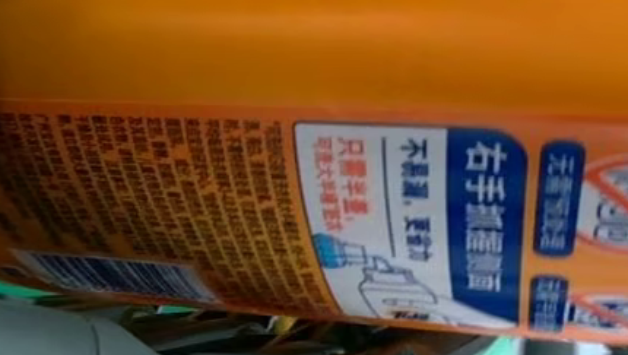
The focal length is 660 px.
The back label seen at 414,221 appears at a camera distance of 9.7 cm.
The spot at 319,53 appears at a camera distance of 9.2 cm.
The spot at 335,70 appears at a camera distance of 9.1 cm.
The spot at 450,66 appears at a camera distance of 8.7 cm.
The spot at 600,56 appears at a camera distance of 8.2 cm.
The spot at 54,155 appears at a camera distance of 10.9 cm.
